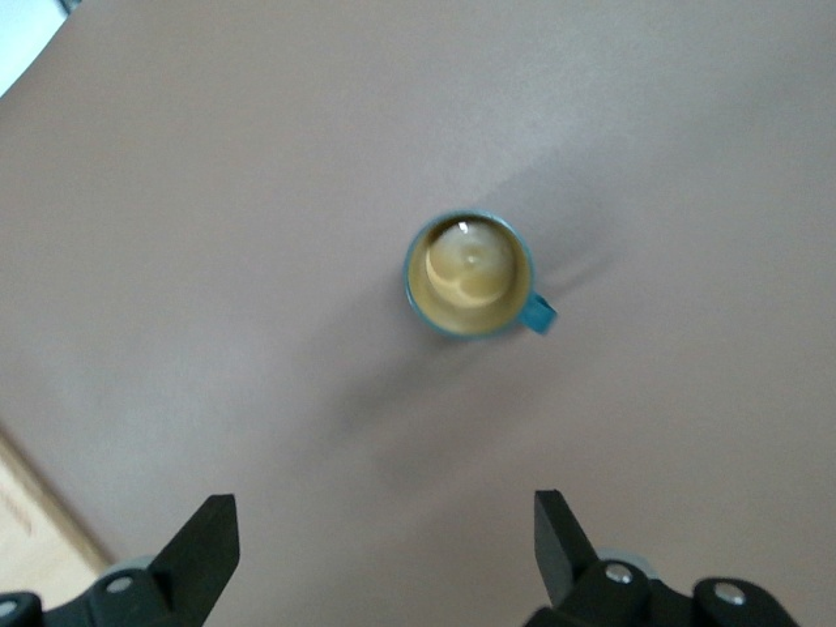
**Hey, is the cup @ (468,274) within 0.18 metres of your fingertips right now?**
no

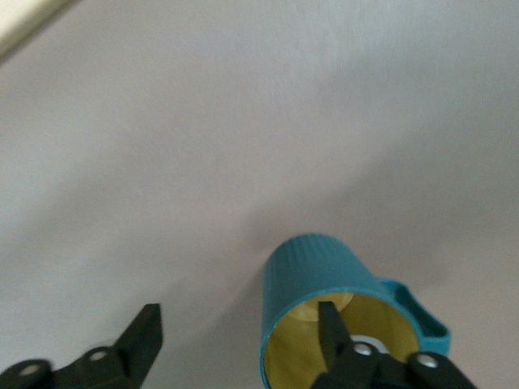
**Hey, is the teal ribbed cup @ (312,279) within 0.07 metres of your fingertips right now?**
yes

